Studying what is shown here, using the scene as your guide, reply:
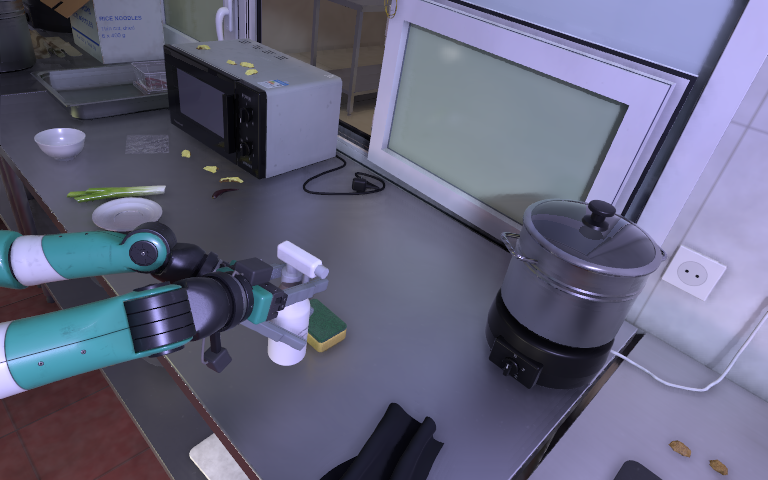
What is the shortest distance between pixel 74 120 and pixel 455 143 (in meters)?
1.149

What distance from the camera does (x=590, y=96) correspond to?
936mm

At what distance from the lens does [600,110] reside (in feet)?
3.057

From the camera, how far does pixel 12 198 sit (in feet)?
5.776

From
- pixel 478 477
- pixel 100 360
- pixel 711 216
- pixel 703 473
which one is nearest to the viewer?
pixel 100 360

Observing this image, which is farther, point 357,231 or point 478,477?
point 357,231

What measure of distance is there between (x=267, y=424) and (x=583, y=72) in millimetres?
812

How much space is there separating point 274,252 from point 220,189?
30.5cm

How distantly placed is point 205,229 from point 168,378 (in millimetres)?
624

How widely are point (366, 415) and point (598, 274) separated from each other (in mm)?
412

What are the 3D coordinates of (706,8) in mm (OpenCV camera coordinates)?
(547, -392, 838)

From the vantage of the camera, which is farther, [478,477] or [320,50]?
[320,50]

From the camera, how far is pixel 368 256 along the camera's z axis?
3.698 ft

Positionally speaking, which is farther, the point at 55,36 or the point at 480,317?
the point at 55,36

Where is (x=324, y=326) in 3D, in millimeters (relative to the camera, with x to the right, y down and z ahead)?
(-106, 154, 879)

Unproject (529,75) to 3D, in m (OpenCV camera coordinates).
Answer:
(0.297, -0.335, 1.008)

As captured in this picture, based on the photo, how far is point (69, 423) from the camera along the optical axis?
5.051ft

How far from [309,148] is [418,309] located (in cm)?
63.7

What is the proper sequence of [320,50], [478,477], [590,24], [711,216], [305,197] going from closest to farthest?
[478,477]
[711,216]
[590,24]
[305,197]
[320,50]

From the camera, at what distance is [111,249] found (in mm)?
648

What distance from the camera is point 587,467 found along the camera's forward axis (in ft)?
2.481

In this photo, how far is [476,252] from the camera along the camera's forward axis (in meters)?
1.204

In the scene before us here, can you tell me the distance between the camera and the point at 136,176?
1271 millimetres
